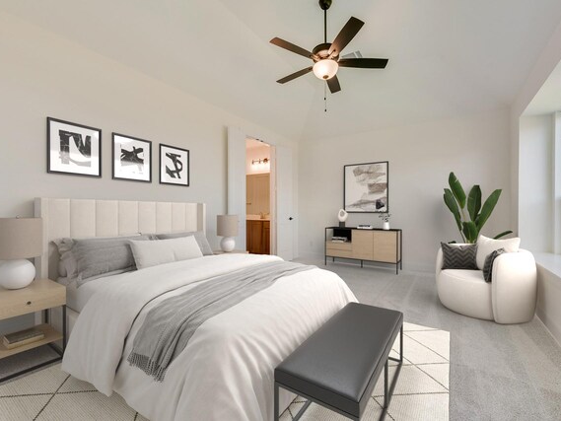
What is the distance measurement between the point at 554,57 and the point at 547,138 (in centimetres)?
142

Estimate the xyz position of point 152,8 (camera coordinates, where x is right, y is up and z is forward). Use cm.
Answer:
(-130, 206, 277)

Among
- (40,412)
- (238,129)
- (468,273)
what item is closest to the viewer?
(40,412)

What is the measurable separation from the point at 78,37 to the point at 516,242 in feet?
16.3

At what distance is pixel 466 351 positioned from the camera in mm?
2112

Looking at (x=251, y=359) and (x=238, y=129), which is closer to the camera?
(x=251, y=359)

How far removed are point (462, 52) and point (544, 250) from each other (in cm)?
278

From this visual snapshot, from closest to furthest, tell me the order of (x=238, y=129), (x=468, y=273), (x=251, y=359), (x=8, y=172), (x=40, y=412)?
(x=251, y=359) → (x=40, y=412) → (x=8, y=172) → (x=468, y=273) → (x=238, y=129)

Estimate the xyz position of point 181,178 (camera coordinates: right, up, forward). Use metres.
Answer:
(-1.37, 0.44, 3.80)

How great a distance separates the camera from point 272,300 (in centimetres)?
161

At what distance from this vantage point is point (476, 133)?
14.2ft

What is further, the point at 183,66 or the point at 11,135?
the point at 183,66

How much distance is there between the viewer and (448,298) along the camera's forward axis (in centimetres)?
293

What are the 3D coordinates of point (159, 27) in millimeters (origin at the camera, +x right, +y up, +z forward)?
(-1313, 1999, 2962)

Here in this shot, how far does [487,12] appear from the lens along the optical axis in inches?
106

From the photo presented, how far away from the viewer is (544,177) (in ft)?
11.0

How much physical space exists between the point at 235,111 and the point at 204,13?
167 cm

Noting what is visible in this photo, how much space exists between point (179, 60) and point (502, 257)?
4.26 m

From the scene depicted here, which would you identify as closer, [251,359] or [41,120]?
[251,359]

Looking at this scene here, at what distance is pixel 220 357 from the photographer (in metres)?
1.16

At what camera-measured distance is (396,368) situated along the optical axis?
1.89 meters

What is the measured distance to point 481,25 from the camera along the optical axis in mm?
2861

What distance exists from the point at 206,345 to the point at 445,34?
409 centimetres
